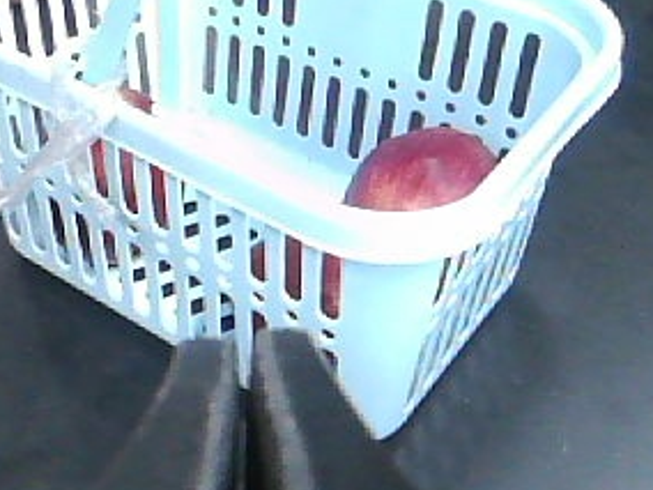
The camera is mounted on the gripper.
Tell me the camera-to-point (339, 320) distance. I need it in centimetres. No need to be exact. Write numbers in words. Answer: Forty-four centimetres
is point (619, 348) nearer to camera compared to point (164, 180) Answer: No
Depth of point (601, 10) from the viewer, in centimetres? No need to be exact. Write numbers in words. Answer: Forty-nine centimetres
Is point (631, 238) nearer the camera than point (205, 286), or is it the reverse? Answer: Point (205, 286)
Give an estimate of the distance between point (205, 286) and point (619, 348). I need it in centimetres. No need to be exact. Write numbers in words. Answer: Twenty-one centimetres
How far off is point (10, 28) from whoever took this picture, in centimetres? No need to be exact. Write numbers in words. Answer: Fifty-two centimetres
